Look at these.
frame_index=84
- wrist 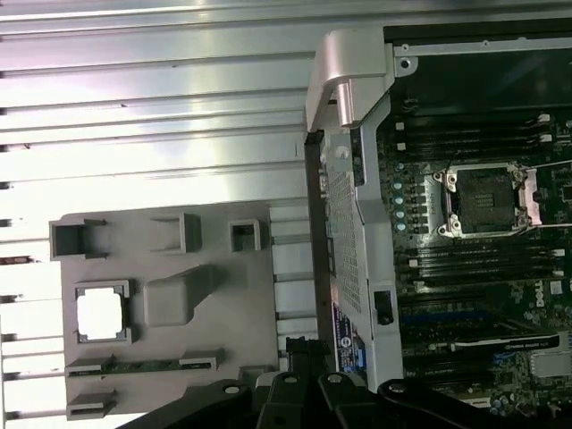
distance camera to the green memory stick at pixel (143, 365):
35.5 centimetres
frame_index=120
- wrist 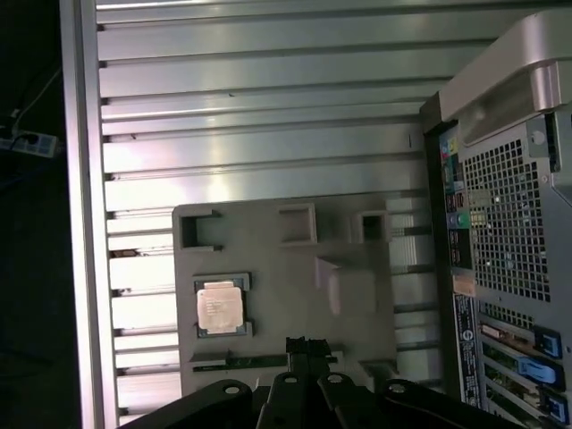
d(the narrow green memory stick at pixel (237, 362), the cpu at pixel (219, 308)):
5.7 centimetres
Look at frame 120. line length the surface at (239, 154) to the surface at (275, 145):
3.9 centimetres
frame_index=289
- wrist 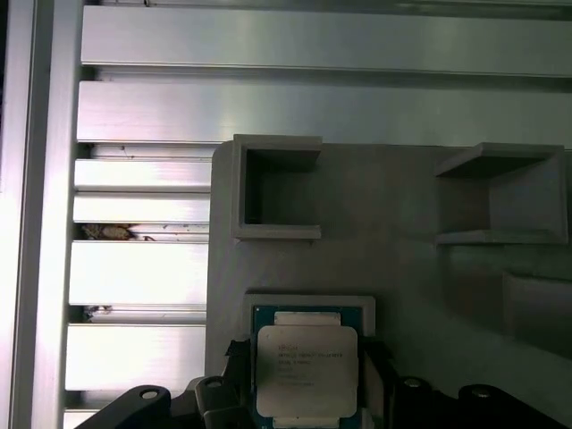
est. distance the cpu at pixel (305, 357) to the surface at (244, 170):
8.2 centimetres
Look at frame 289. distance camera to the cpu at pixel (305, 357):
14.9 centimetres
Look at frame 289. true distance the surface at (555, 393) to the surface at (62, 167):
26.3 centimetres
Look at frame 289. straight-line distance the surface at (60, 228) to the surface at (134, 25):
10.9 centimetres
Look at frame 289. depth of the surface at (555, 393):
16.7 centimetres
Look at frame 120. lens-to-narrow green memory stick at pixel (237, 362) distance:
34.5 centimetres
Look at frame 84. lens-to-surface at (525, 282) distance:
35.9 centimetres
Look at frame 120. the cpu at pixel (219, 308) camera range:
33.9 centimetres
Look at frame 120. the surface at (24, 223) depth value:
114.6 centimetres
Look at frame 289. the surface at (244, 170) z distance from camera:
13.0 centimetres
